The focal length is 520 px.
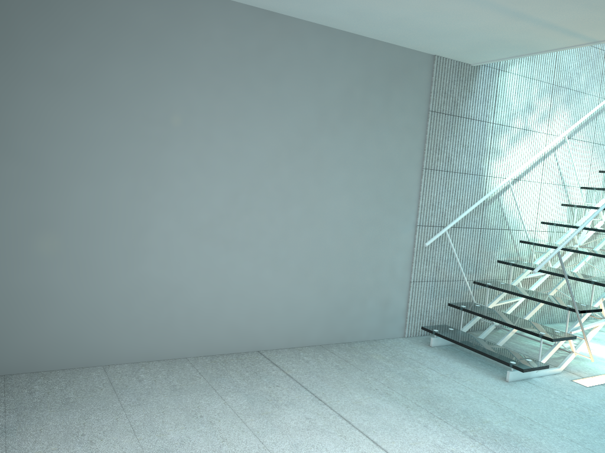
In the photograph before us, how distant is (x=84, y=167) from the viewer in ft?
8.47

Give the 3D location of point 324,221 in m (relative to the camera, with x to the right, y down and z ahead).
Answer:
(0.14, 0.08, 3.31)

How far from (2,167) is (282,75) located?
154 centimetres

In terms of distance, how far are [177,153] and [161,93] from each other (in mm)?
319

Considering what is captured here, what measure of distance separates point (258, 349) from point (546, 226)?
2.73 m

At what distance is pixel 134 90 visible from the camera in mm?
2665

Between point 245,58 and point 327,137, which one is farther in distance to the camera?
point 327,137

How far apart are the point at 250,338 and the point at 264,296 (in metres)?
0.26

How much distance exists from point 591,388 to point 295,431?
193 centimetres

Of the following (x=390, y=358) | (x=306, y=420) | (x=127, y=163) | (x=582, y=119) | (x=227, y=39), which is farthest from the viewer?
(x=582, y=119)

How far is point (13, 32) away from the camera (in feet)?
7.81

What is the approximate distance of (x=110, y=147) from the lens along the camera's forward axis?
2.63 metres

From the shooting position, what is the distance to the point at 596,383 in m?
3.15

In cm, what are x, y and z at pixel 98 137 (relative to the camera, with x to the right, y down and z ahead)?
(-101, -35, 260)

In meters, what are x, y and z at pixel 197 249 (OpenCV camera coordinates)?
(-0.58, 0.23, 2.92)

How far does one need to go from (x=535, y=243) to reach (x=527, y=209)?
399mm

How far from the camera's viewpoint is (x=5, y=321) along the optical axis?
247cm

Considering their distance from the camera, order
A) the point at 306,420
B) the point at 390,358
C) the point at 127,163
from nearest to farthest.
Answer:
the point at 306,420 → the point at 127,163 → the point at 390,358

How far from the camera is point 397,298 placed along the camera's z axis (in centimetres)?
369

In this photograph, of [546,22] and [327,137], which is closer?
[546,22]

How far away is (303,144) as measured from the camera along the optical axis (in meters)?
3.19

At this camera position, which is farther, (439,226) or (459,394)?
(439,226)

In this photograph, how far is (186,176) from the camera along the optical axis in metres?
2.84
